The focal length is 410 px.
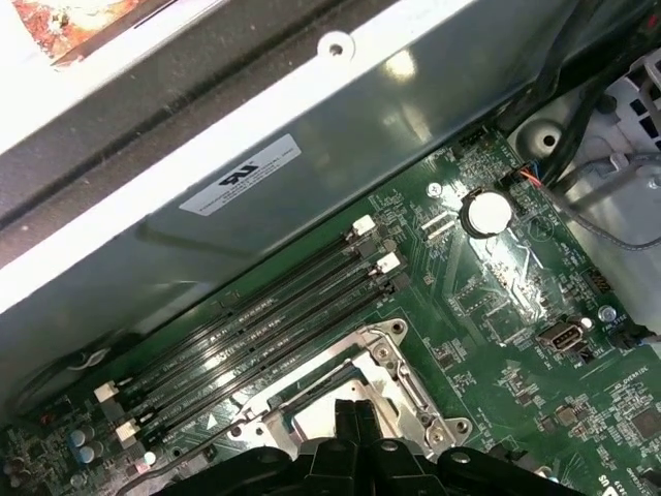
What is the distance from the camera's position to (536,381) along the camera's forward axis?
0.636 feet

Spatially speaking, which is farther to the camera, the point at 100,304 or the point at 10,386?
the point at 10,386

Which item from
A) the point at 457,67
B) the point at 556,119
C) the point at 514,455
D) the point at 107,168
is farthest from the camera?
the point at 556,119

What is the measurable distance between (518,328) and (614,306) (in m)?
0.047

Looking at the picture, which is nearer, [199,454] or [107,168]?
[107,168]

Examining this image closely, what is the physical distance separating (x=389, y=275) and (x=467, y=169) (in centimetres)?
6.6

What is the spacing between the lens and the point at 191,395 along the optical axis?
0.202 meters

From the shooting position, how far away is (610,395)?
191 millimetres

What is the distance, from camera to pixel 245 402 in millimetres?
200

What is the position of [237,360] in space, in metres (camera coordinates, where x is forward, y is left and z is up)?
(0.202, 0.046, -0.053)

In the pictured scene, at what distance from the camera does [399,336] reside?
19.8 centimetres

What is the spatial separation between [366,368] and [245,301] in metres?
0.067

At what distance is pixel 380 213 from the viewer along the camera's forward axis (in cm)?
20.3

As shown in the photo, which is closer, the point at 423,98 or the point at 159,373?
the point at 423,98

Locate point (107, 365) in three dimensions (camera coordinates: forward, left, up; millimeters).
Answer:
(206, 114, -57)

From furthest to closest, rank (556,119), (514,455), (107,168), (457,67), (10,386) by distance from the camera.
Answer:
(556,119), (514,455), (10,386), (457,67), (107,168)

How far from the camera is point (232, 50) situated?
0.178 feet

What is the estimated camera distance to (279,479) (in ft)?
0.331

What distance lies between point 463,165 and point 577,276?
7.7 cm

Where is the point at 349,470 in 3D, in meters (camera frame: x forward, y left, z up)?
(0.097, -0.005, -0.052)

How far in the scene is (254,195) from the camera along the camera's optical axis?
0.376ft

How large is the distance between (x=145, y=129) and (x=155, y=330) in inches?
6.63

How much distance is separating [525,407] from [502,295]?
54 mm
